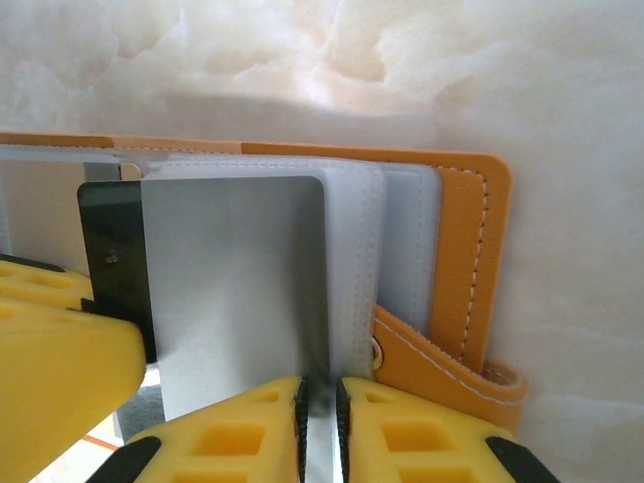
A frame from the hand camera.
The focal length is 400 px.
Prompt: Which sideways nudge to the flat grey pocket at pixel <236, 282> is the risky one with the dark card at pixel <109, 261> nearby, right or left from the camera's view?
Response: left

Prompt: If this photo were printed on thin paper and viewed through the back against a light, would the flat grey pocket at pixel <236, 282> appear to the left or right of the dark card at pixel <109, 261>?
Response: left

